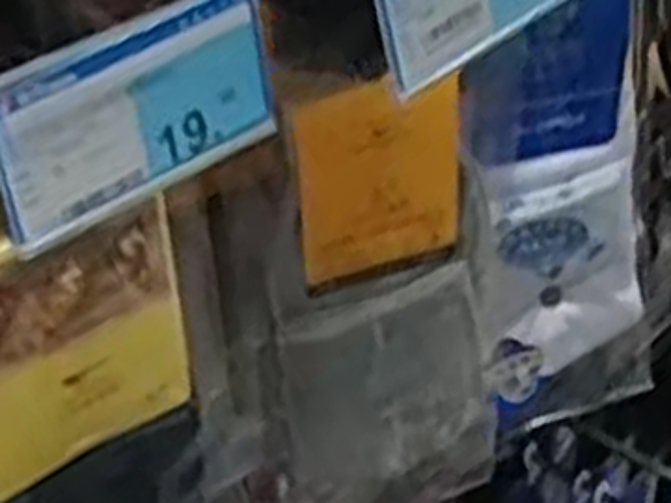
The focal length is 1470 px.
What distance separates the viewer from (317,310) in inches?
21.44

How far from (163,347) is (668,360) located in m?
0.712

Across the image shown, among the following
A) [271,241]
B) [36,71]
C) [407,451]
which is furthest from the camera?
[407,451]

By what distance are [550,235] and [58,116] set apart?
0.341m

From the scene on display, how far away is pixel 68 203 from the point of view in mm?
358

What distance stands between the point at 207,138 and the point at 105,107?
0.033m

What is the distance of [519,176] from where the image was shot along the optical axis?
0.648 metres

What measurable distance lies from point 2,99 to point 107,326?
132 millimetres

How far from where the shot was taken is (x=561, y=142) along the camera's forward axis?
650 millimetres

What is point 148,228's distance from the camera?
1.488 feet

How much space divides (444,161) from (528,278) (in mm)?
155

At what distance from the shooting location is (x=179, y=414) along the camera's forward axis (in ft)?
1.635

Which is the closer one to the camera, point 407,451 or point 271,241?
point 271,241

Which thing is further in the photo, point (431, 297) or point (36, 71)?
point (431, 297)

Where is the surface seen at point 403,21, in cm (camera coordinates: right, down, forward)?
(1.9, -6.3, 40.9)

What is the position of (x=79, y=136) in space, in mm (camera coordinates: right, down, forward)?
(-59, -26, 356)

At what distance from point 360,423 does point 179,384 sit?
0.386 ft

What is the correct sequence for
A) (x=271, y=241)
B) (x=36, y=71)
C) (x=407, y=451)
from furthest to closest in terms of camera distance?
(x=407, y=451), (x=271, y=241), (x=36, y=71)

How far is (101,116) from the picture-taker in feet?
1.177

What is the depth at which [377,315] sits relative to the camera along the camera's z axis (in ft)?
1.833

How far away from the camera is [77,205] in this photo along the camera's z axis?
36.1 centimetres

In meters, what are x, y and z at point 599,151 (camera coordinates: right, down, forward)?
(0.118, -0.045, 0.653)
